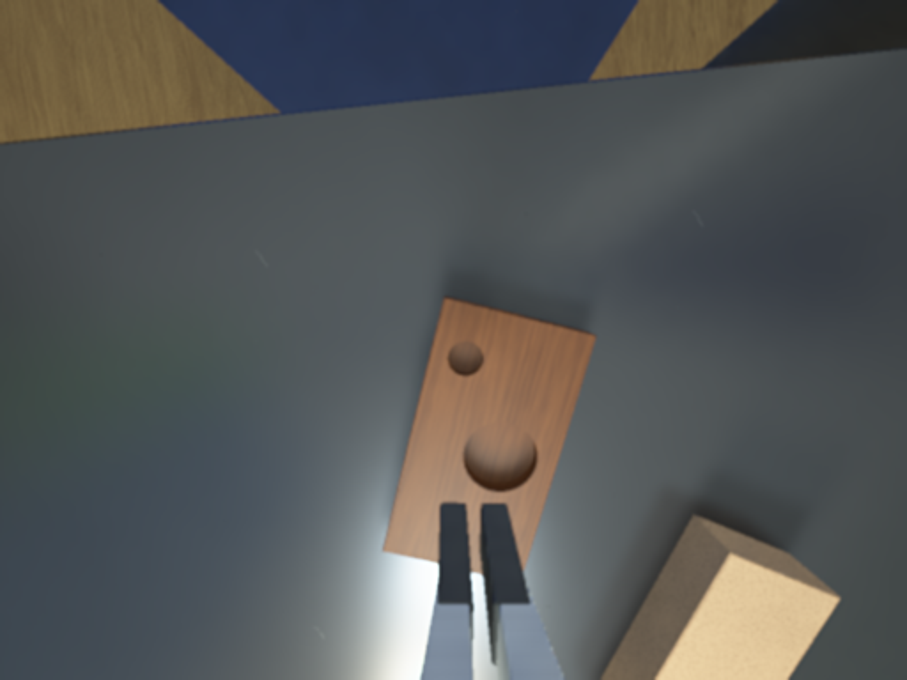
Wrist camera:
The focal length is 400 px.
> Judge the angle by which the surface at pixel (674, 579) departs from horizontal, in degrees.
90°.
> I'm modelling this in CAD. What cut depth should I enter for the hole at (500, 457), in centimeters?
1 cm.
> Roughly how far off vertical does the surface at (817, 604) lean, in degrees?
90°.
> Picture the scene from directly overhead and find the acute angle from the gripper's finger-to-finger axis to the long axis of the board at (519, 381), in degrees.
77°.
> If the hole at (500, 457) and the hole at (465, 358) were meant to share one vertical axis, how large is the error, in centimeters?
6 cm.
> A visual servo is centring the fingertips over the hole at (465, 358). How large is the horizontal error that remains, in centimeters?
5 cm.
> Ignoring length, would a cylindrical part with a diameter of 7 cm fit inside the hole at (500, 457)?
No.
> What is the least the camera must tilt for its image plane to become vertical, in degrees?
81°.
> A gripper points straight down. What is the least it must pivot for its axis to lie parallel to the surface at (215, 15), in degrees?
0°.
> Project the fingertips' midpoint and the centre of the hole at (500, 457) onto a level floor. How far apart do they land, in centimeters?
2 cm.
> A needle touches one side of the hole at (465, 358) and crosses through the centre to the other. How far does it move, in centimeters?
2 cm.
